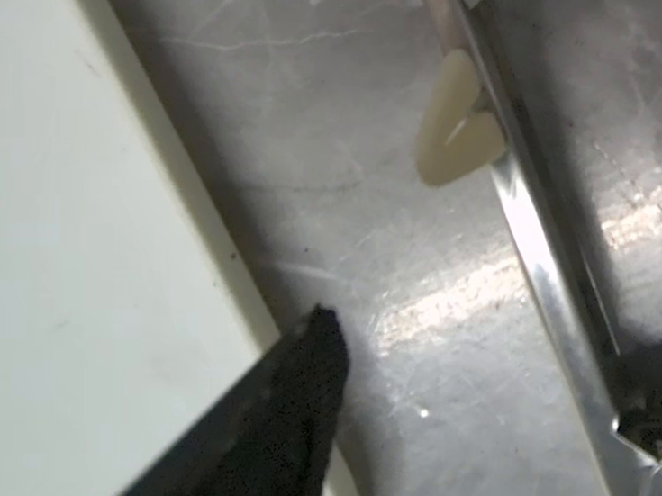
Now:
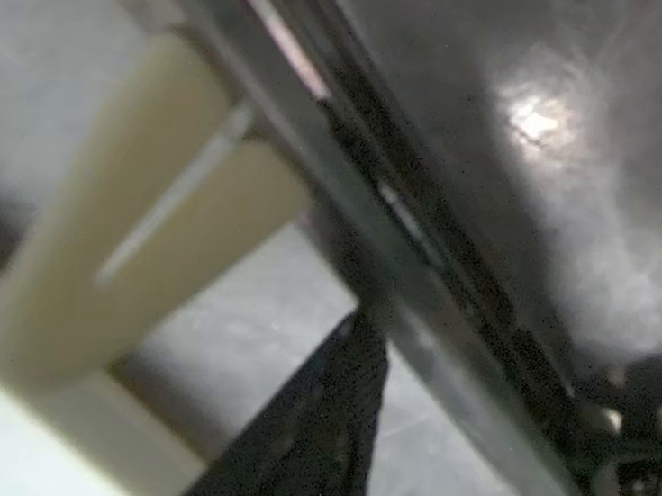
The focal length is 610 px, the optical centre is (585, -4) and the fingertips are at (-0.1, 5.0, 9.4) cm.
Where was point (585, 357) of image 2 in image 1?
[626, 335]
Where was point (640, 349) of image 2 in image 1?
out of view
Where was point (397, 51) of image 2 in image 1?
[535, 91]
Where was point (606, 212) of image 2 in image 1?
[649, 211]
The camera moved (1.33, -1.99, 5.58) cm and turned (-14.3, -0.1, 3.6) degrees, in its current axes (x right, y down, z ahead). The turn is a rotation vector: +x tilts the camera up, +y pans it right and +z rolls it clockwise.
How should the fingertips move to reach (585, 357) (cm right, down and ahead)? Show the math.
In image 1: (626, 335)
Lens distortion: small
Corrected for the turn = (626, 335) rotated by (14.3, 0.1, -3.6) degrees = (638, 154)
Disparity in y = 154 − 357 = -203 px
Pixels from centre = 154 − (-4) = 158 px
Depth = (focal length × move down − pixels from centre × move ahead) ÷ disparity = (610 × (-1.99) − 158 × 5.58) ÷ (-203) = (-1213.9 − 881.64) ÷ (-203) = -2095.54 ÷ (-203) = 10.3 cm
Right of the camera ≈ 0.0 cm
Down from the camera ≈ 5.7 cm
Offset = (right, down, depth) − fingertips = (0.0, 5.7, 10.3) − (-0.1, 5.0, 9.4) = (0.1, 0.7, 0.9) cm
Is that point where the fingertips would close? maybe
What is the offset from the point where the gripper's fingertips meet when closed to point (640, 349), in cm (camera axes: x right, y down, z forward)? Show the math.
In image 1: out of view, so can't triangulate
Depth ≈ 9.9 cm
Right of the camera ≈ 0.9 cm
Down from the camera ≈ 5.4 cm
Offset = (right, down, depth) − fingertips = (0.9, 5.4, 9.9) − (-0.1, 5.0, 9.4) = (1.0, 0.4, 0.5) cm
Is that point where the fingertips would close? yes
